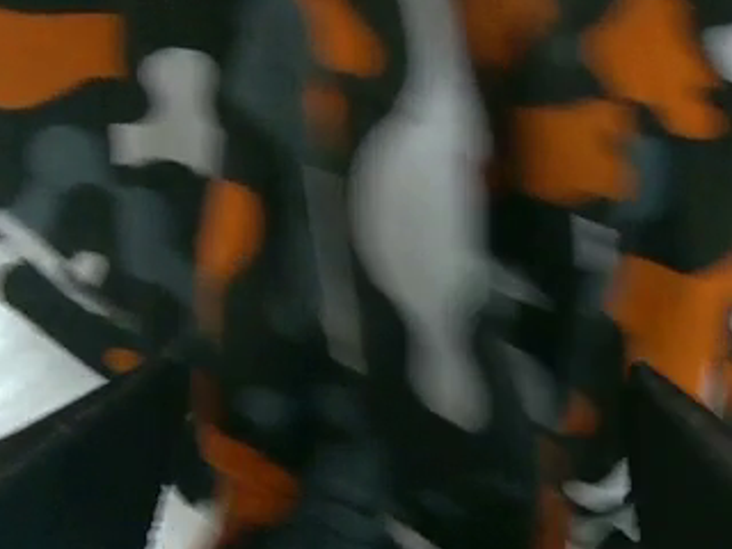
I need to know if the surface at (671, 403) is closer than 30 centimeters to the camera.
yes

